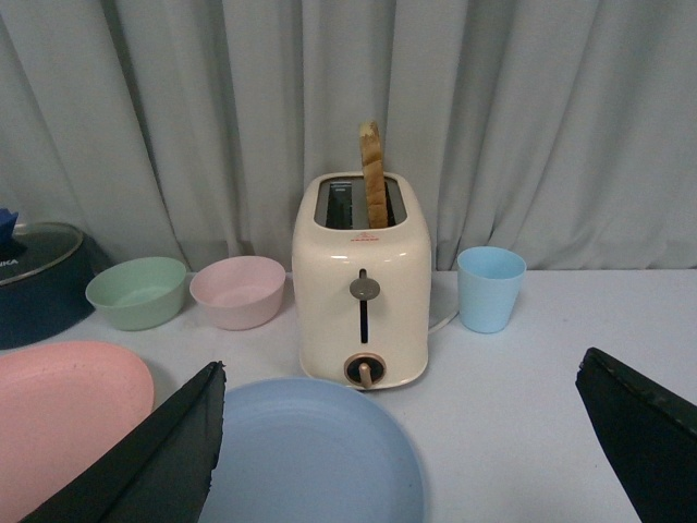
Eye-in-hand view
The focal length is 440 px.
How many centimeters is the toaster from the camera along each axis? The axes are x right, y down, z forward; give signed x, y, z.
(1.1, 1.0, 35.9)
